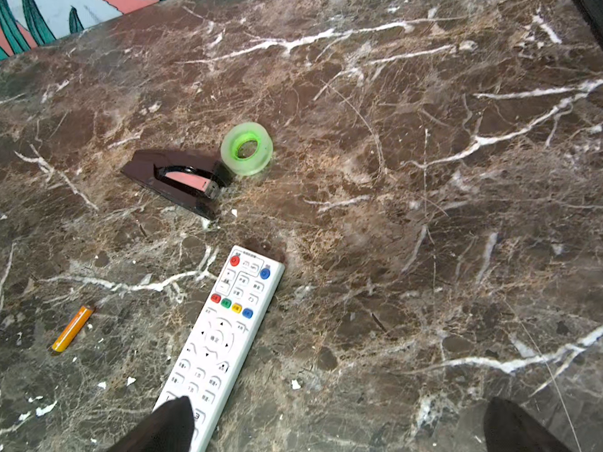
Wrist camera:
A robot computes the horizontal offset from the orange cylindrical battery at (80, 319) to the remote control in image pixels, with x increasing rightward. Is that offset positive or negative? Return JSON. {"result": "positive"}
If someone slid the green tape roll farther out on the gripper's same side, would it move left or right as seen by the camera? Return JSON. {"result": "left"}
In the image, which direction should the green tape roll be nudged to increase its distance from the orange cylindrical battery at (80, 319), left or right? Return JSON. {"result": "right"}
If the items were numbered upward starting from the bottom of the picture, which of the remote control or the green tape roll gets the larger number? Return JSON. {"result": "the green tape roll"}
